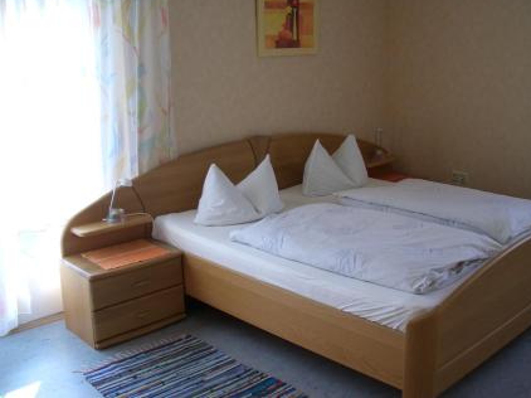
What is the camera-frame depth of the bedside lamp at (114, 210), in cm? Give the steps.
Opposite edges: (125, 178), (112, 223)
True size parallel to the image plane ≈ 27.3 cm
Size in pixels = √((125 − 112)² + (223 − 178)²) = 47 px
Focal length ≈ 640 px
Distance from the camera = focal length × true size / size in pixels = 640 × 27.3 / 47 = 371.7 cm
